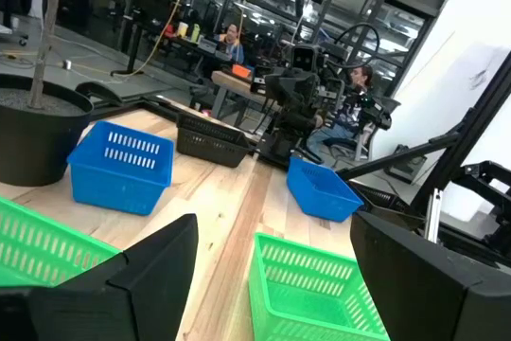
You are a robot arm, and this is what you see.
(1) The dark pot at (27, 138) and the back green basket at (8, 247): which one is farther from the gripper's fingertips?
Solution: the dark pot
(2) Toward which side edge of the image should the blue basket at (122, 157) be moved to line up with the gripper?
Solution: right
(3) When the blue basket at (122, 157) is the comparison point, does the back green basket at (8, 247) sit closer to the camera or farther from it?
Solution: closer
